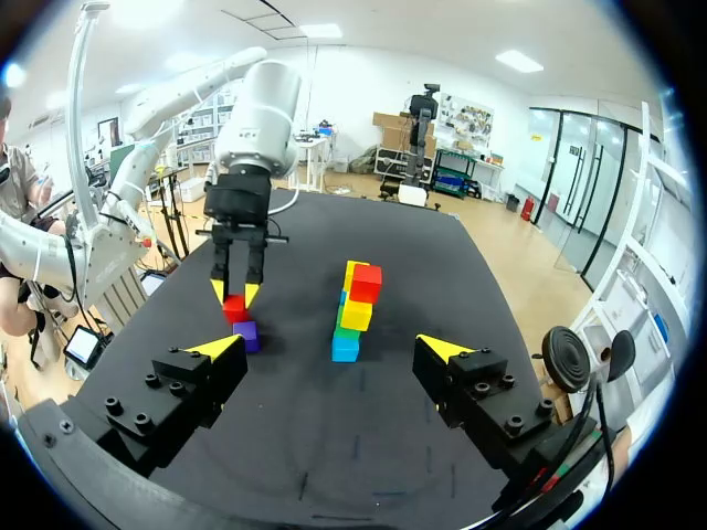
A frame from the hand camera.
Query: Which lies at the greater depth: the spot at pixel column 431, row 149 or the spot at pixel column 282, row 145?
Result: the spot at pixel column 431, row 149
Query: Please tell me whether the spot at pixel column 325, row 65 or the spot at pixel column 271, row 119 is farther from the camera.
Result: the spot at pixel column 325, row 65
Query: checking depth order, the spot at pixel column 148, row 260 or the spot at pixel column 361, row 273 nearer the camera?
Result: the spot at pixel column 361, row 273
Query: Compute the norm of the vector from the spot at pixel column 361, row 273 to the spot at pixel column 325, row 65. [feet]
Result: about 15.1 ft
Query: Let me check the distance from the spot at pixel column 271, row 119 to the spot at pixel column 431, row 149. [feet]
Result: about 12.7 ft
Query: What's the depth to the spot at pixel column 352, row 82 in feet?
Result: about 11.0 ft
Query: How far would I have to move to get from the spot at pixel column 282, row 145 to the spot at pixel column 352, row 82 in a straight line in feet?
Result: about 14.0 ft
